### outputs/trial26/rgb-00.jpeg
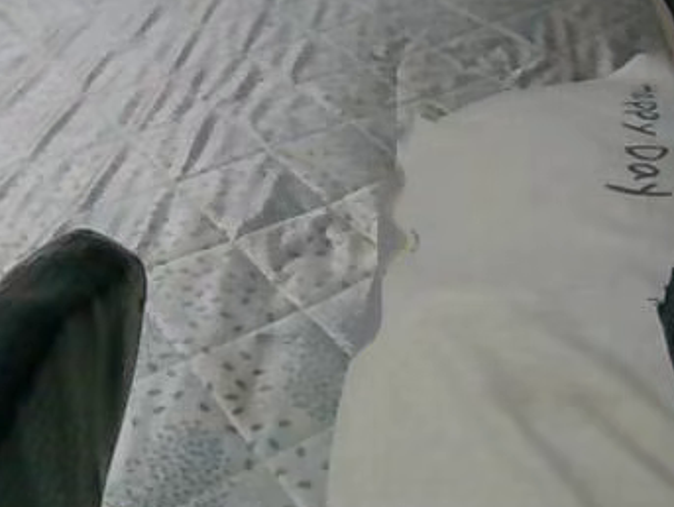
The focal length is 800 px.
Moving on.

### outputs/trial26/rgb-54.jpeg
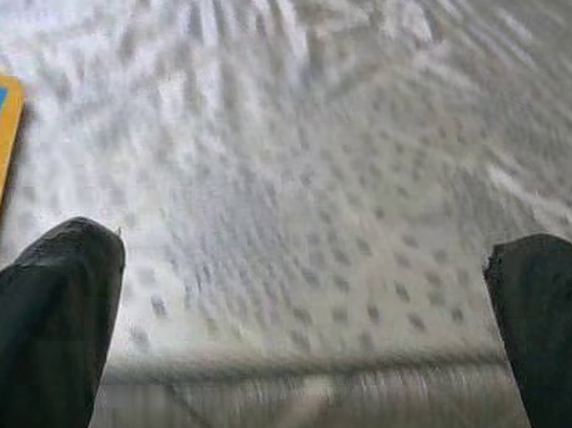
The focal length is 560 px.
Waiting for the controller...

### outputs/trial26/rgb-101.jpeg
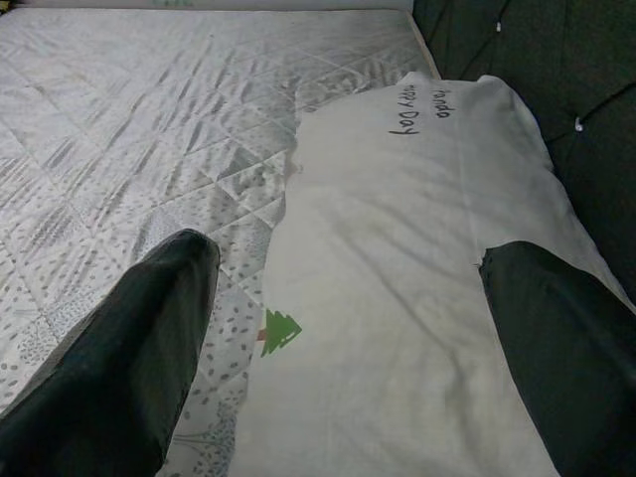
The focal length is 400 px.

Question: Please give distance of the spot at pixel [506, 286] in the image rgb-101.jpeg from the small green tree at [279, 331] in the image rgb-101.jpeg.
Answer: ~26.9 centimetres

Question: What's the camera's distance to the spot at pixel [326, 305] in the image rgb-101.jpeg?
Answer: ~32.4 centimetres

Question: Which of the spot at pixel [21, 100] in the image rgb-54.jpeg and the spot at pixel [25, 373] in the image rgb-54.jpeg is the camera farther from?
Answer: the spot at pixel [21, 100] in the image rgb-54.jpeg

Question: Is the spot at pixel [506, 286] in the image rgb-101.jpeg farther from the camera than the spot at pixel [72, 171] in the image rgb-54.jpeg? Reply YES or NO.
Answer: NO

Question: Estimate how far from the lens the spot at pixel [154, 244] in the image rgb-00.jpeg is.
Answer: ~65.6 centimetres

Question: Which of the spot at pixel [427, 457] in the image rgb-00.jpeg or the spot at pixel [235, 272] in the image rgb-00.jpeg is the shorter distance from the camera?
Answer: the spot at pixel [427, 457] in the image rgb-00.jpeg

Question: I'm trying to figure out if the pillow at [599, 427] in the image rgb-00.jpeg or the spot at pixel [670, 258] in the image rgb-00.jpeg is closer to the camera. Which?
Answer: the pillow at [599, 427] in the image rgb-00.jpeg

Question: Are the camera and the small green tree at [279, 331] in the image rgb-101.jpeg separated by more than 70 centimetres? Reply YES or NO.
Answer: NO

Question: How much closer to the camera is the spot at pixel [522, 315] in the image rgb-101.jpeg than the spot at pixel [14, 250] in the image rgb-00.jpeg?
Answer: 56.3 centimetres

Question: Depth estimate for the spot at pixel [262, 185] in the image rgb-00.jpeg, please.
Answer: ~72.1 centimetres

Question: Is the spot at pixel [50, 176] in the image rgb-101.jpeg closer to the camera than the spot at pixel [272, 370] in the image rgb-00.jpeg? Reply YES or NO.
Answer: NO

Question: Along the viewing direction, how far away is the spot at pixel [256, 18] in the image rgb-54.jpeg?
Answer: ~51.0 centimetres

